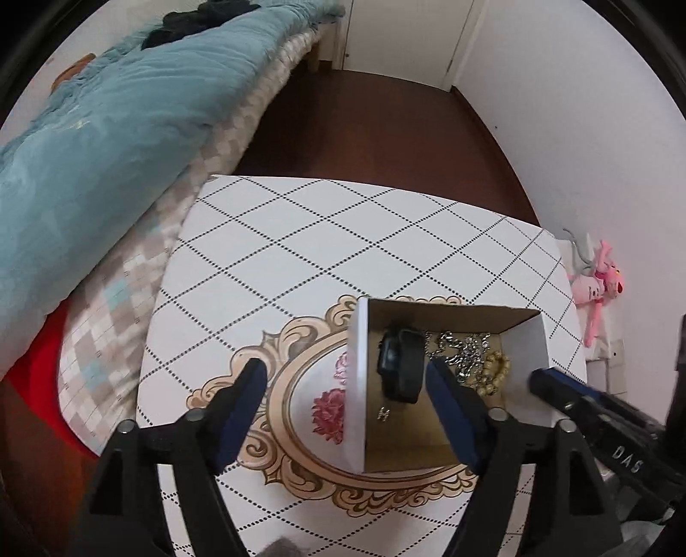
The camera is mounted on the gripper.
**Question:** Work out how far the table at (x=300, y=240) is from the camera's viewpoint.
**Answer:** 10.9 inches

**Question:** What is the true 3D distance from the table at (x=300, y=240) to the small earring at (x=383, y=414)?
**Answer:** 7.6 inches

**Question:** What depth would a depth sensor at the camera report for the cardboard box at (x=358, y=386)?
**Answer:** 6.2 inches

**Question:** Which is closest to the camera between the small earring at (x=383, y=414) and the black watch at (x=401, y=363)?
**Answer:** the black watch

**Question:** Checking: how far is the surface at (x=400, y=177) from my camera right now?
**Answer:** 39.0 inches

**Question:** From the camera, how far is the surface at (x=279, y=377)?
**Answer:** 8.6 inches

